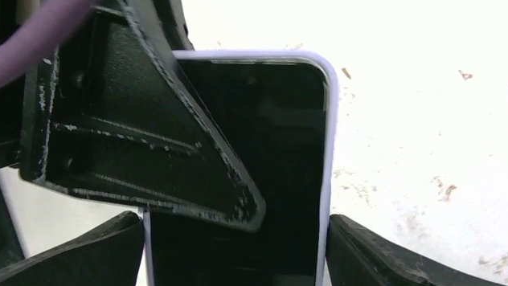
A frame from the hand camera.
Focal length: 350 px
Estimate the straight-line distance from the gripper tips to the phone. Measure in centimeters. That's about 2.7 cm.
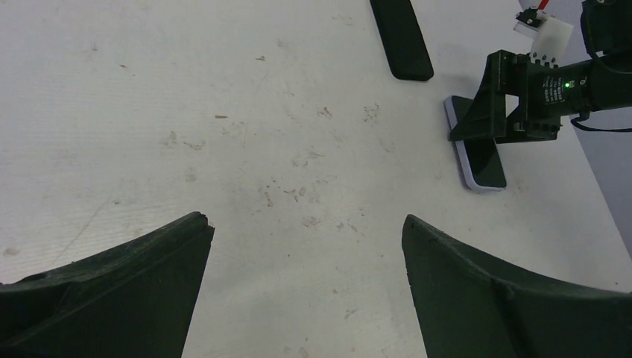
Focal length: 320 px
Estimate the straight-line distance from the gripper tips to the phone at (477, 151). Measure in centimeters. That's about 39.3 cm.
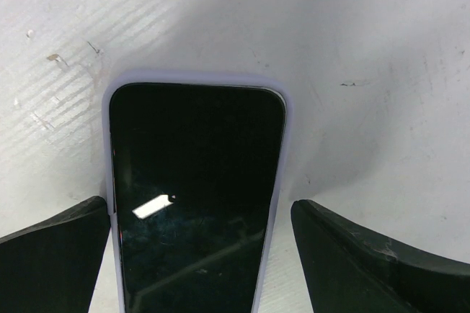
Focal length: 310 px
Estimate the straight-line distance from the gripper tips to the phone. Measure in centimeters. That's about 4.0 cm.
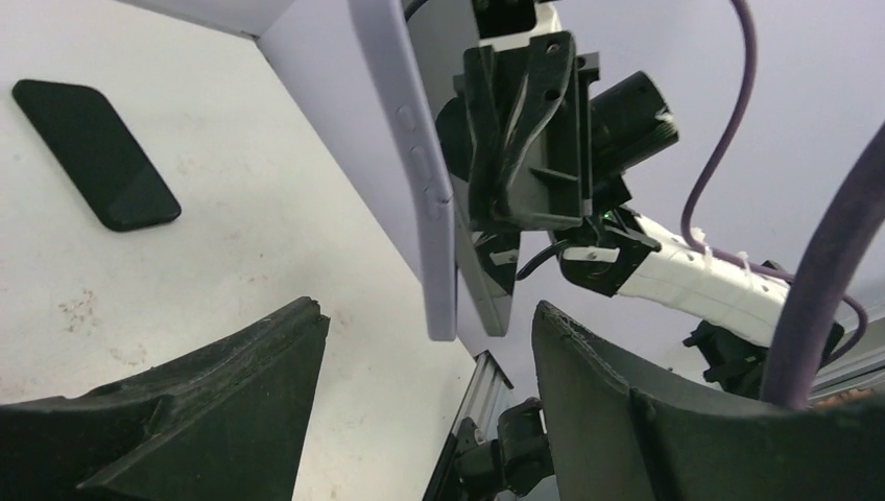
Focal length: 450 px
Estimate the straight-line distance from the gripper tips to the phone at (69, 110). Measure in centimeters. That's about 44.0 cm.
